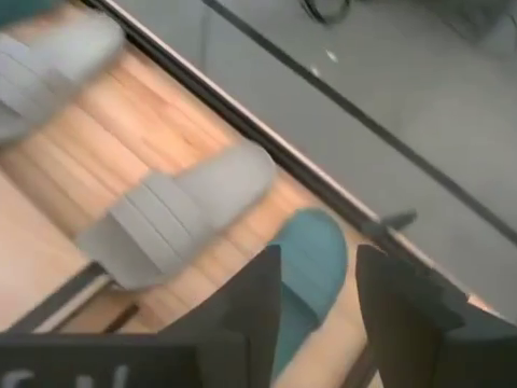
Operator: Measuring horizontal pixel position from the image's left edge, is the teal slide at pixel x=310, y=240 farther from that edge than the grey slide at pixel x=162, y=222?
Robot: Yes
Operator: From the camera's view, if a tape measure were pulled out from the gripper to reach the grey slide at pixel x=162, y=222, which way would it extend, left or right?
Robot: Left
